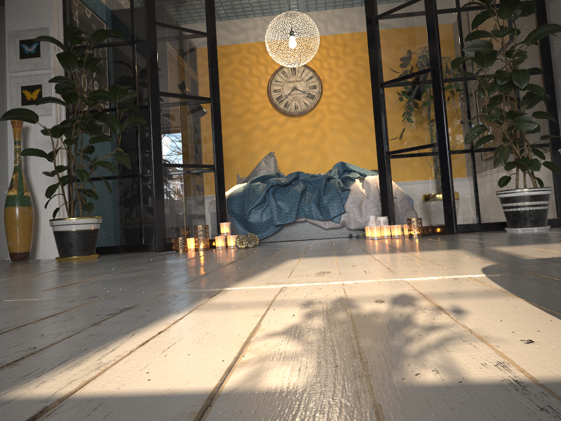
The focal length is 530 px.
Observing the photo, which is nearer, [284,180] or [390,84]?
[390,84]

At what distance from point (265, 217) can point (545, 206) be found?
2.20 m

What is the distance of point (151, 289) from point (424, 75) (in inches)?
118

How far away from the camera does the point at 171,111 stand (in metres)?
4.03

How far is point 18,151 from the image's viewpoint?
408cm

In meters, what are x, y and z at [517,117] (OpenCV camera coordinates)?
(1.58, -0.63, 3.52)

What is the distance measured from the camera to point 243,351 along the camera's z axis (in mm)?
713

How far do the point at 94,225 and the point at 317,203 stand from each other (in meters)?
1.91

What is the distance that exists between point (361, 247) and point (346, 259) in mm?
898

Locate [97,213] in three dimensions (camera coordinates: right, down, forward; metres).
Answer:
(-1.53, 0.02, 4.41)

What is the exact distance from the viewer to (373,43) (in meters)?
4.20

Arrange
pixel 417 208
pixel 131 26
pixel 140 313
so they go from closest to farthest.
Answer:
pixel 140 313 → pixel 417 208 → pixel 131 26

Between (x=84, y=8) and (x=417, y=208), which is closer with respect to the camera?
(x=417, y=208)

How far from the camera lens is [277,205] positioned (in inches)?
183

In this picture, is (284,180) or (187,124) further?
(284,180)

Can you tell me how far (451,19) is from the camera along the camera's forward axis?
13.7 feet

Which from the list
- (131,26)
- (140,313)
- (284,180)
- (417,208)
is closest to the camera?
(140,313)

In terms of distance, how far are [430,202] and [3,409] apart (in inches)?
143

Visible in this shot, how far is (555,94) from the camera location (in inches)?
161

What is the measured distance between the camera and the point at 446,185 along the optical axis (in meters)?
3.76

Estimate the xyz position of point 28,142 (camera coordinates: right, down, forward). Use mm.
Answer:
(-2087, -567, 4308)

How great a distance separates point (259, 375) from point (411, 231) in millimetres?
3386

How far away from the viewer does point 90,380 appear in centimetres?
62
